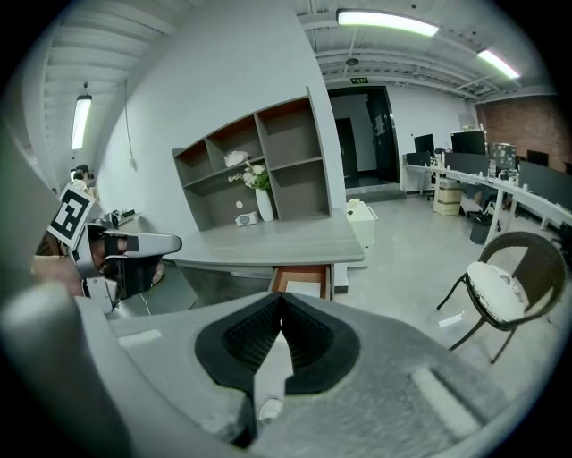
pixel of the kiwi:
Not found.
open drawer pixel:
(304, 280)
